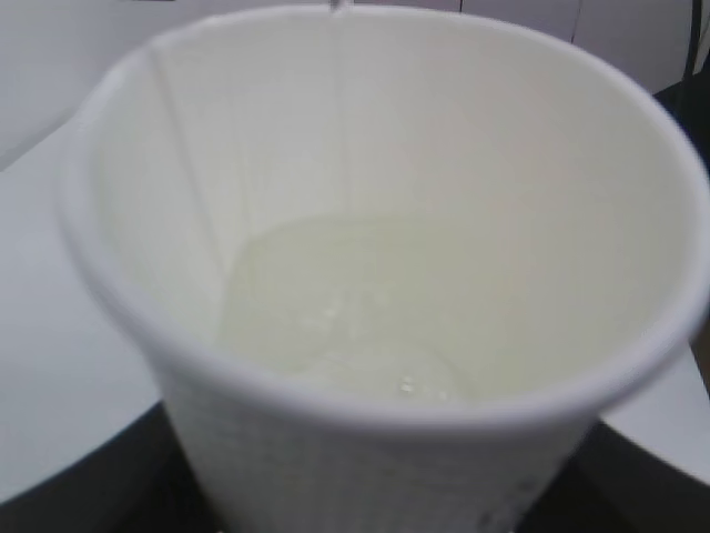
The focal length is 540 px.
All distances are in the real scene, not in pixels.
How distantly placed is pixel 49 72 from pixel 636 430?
63.2 cm

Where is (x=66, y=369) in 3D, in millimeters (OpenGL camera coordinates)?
(-182, -76, -346)

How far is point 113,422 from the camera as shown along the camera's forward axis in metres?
0.318

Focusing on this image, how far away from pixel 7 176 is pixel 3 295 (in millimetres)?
187

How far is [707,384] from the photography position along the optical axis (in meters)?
0.338

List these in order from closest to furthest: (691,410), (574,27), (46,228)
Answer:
(691,410), (46,228), (574,27)

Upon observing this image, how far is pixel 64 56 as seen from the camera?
60.6 centimetres

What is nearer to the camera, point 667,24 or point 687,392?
point 687,392

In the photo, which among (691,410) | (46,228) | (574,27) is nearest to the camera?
(691,410)

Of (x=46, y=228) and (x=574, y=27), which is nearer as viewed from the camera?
(x=46, y=228)

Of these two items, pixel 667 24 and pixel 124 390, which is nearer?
pixel 124 390

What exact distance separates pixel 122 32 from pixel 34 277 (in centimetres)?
40.0

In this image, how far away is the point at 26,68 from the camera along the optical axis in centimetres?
56.0

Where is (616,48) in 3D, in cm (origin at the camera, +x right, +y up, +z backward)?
(42.8, 32.8, -90.2)

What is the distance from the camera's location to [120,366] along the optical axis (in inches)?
13.77

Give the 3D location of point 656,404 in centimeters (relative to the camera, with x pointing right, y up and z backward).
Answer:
(17.5, -9.1, -31.9)

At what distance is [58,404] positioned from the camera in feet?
1.069

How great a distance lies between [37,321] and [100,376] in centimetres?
7.5

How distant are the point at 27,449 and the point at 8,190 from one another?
0.296 metres

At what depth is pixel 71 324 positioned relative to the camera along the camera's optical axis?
1.234 feet

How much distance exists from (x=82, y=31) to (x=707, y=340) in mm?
671

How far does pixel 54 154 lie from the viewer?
55.8 centimetres

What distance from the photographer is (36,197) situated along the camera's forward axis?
500mm
